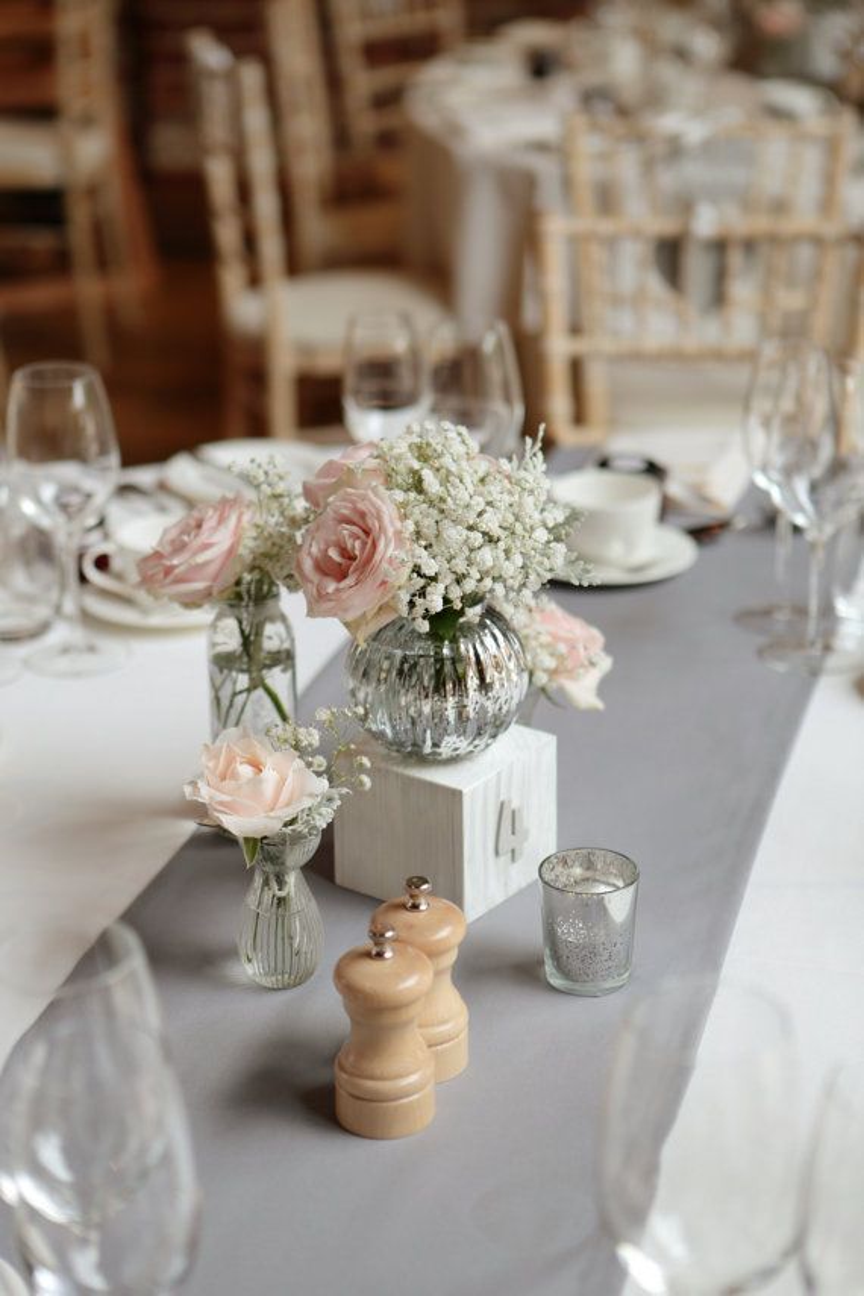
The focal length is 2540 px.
Q1. Give me the range from the camera to the white wooden block located at (452, 822).
A1. The depth is 1.40 m.

Q2. Check whether the width of the white wooden block located at (452, 822) is under 0.05 m. (yes/no)
A2. no

Q3. How long is the water goblet located at (811, 500) in reality?
A3. It measures roughly 0.23 m.

Q4. Please, the length of the clear stemmed glass located at (763, 478)?
A4. Roughly 0.21 m.

Q5. How much does the wooden pepper mill located at (384, 1039) measure along its longest side?
A5. My estimate is 0.11 m.

Q6. Any idea how wide the ribbed glass vase located at (440, 687) is?
A6. Around 0.10 m across.

